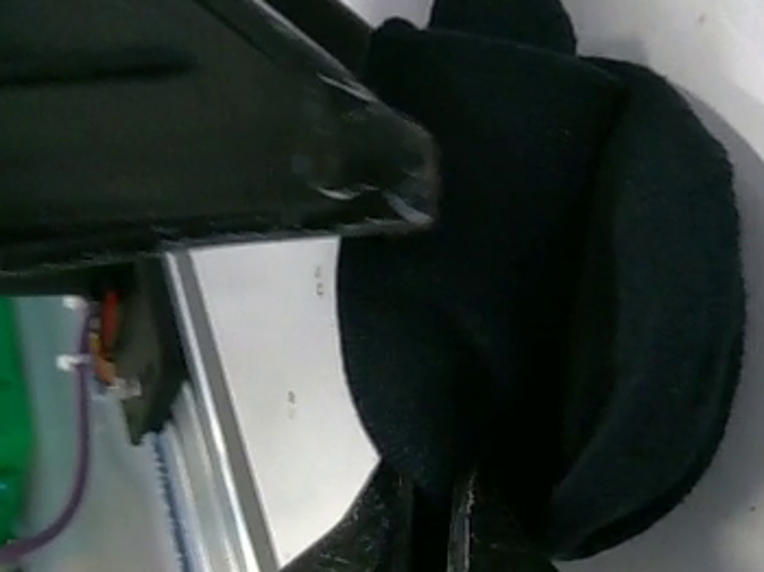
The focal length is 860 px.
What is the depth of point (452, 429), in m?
0.134
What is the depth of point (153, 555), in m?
0.400
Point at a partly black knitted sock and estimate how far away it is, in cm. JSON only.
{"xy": [546, 341], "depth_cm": 13.6}
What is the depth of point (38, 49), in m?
0.105
